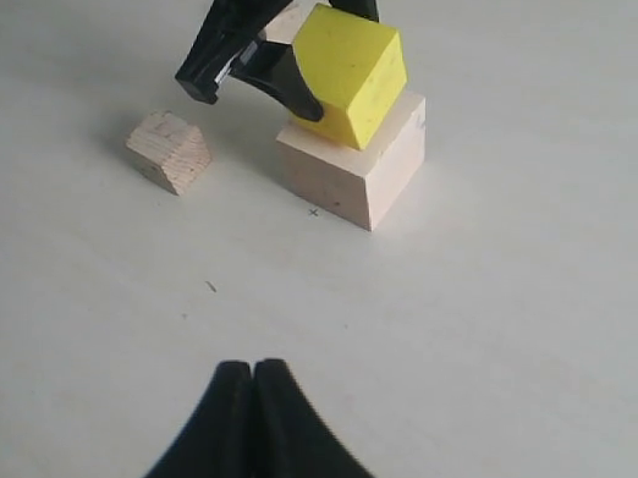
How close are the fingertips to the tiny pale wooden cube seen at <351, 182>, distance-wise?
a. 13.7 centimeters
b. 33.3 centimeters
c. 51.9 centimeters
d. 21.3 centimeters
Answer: b. 33.3 centimeters
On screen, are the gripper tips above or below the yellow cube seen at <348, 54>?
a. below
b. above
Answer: a. below
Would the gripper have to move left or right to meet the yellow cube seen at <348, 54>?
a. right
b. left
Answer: a. right
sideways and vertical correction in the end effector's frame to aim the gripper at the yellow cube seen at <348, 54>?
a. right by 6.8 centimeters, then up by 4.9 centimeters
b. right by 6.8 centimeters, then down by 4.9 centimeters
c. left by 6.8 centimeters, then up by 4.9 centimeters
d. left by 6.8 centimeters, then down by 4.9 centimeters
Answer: a. right by 6.8 centimeters, then up by 4.9 centimeters
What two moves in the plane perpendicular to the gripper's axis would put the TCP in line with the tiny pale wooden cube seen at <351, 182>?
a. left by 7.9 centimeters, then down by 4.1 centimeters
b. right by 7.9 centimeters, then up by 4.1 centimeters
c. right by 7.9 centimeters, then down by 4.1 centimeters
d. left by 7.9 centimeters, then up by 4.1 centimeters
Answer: c. right by 7.9 centimeters, then down by 4.1 centimeters
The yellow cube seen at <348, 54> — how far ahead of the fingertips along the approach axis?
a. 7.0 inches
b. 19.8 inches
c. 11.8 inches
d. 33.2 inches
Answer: c. 11.8 inches
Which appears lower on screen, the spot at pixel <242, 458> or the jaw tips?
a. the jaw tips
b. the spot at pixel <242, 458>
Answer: b. the spot at pixel <242, 458>
